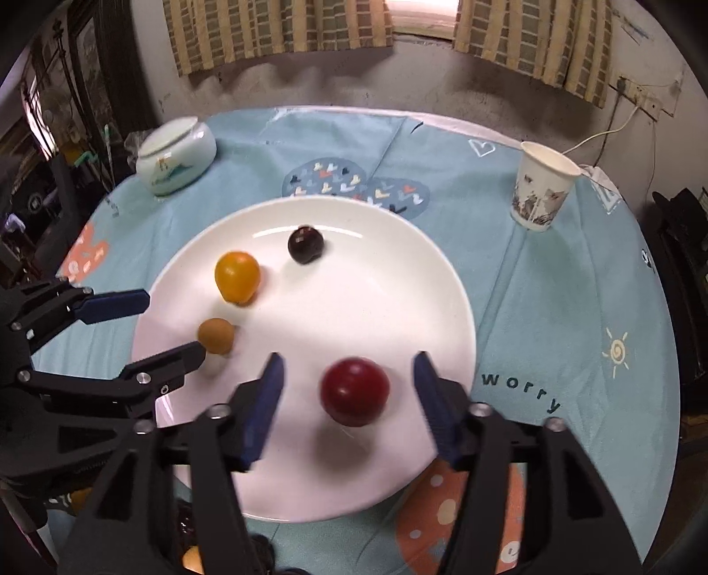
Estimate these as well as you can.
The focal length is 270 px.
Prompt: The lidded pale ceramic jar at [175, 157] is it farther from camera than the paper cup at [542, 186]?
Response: yes

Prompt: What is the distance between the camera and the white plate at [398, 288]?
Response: 20.7 centimetres

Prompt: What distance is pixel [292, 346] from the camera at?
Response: 19.0 centimetres

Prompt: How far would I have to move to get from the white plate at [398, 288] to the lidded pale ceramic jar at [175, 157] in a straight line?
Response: 34.0 centimetres

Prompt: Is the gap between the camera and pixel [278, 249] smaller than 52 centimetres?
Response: yes

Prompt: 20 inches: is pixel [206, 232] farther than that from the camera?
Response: no

